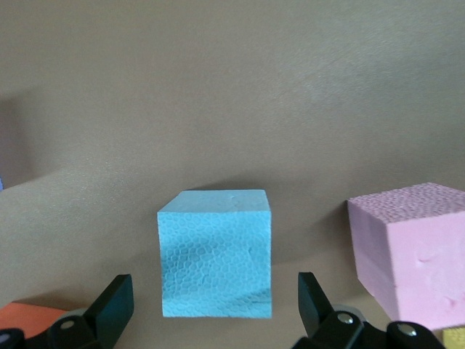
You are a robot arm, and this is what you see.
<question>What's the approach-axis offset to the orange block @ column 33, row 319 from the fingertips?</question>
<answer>1.6 in</answer>
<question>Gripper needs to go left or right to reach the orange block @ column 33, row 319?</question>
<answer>left</answer>
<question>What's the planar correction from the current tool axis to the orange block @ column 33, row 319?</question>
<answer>5.5 in left / 2.1 in down</answer>
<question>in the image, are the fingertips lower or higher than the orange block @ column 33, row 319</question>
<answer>higher</answer>
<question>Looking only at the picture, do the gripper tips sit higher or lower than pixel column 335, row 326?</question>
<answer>higher</answer>
